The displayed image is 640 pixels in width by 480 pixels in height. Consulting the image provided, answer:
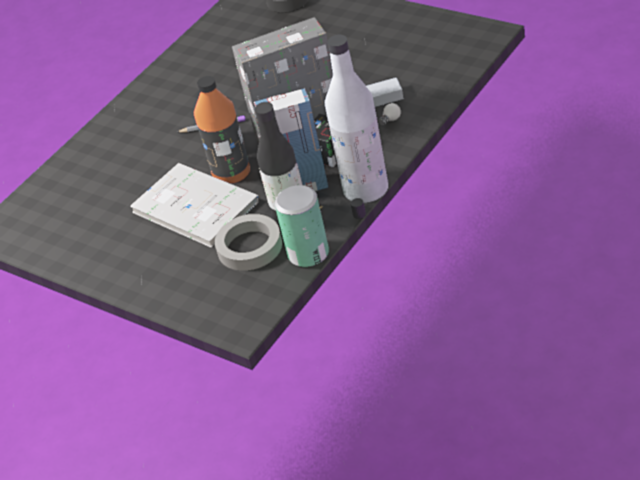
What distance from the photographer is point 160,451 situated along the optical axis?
9.608 feet

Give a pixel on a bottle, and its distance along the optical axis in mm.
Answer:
(274, 156), 2081 mm

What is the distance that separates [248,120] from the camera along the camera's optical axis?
7.917 feet

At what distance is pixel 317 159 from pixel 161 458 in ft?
3.303

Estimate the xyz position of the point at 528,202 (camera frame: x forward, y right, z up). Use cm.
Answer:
(331.2, 52.2, 9.4)

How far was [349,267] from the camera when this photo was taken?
3.251 m

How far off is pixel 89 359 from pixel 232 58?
96.0 cm

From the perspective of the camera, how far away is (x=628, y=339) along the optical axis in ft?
9.631

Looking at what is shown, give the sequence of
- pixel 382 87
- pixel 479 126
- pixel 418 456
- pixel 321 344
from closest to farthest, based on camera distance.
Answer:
1. pixel 382 87
2. pixel 418 456
3. pixel 321 344
4. pixel 479 126

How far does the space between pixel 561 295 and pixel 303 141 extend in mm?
1113

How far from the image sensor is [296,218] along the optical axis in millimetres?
2031

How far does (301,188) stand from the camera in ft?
6.758

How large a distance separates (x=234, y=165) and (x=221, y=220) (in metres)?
0.117

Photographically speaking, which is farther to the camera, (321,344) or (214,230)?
(321,344)

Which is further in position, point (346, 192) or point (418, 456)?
point (418, 456)

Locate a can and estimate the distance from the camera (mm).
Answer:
(302,225), 2042 mm

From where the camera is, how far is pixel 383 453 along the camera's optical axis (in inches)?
111.07

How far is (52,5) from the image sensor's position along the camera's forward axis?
4.392 m

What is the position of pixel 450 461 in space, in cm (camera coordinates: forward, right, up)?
(277.7, 27.4, -46.5)
